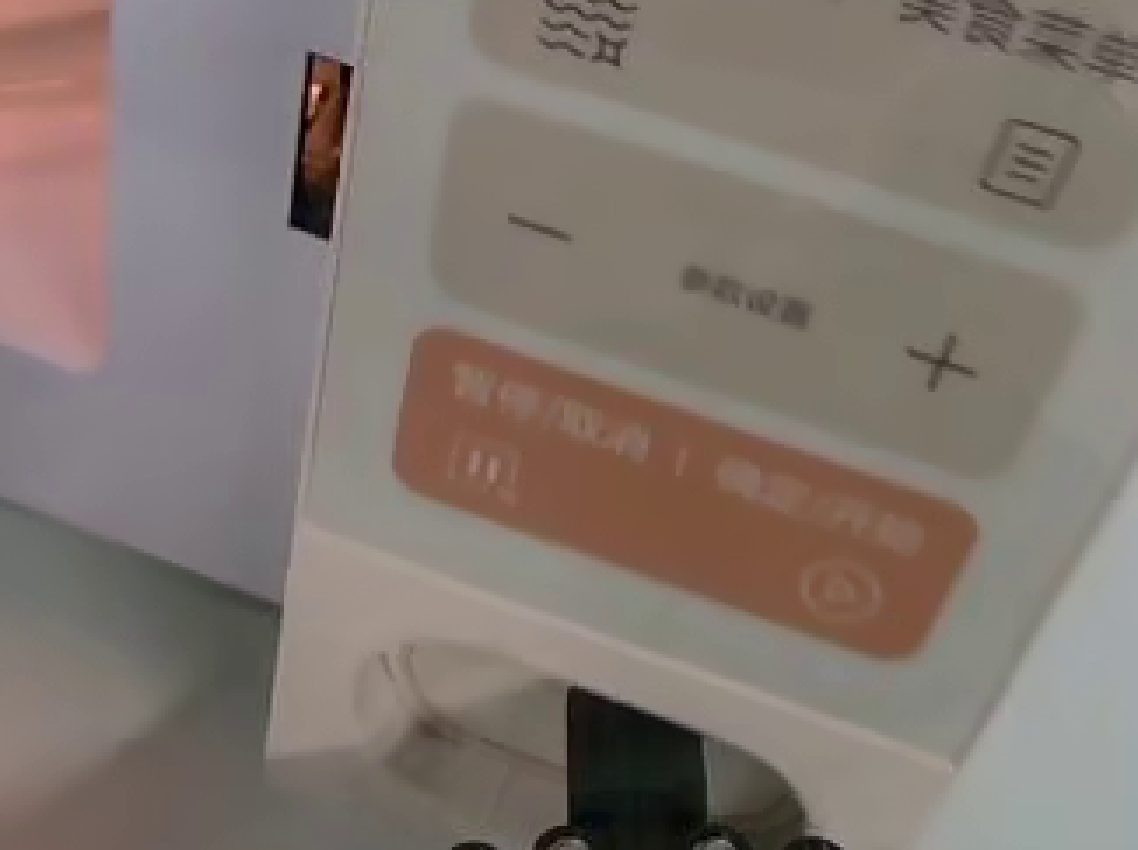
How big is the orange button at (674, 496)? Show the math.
Physical span ≈ 5.9 cm
Edges: (403, 403), (952, 593)
Apparent span = sqrt((952 - 403)^2 + (593 - 403)^2) = 581 px
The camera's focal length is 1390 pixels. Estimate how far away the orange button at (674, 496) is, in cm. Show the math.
Distance from the camera = focal length * physical span / apparent span = 1390 * 5.9 / 581 = 14.1 cm
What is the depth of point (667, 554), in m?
0.14
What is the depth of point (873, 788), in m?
0.15
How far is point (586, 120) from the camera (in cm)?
12.2
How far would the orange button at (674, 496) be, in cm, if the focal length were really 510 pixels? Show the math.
Distance from the camera = focal length * physical span / apparent span = 510 * 5.9 / 581 = 5.2 cm
